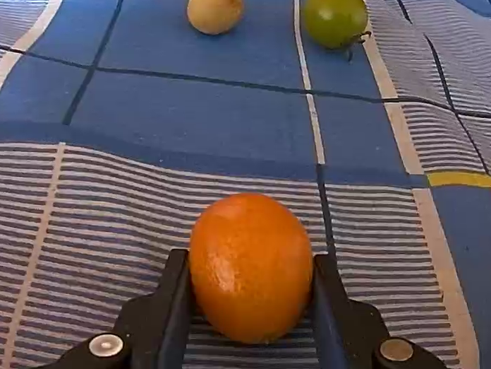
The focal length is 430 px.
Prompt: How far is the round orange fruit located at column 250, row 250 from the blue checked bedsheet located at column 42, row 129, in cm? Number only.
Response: 9.7

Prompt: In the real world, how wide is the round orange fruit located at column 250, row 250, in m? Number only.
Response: 0.031

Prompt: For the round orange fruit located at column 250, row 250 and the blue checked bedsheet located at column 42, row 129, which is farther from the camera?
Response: blue checked bedsheet

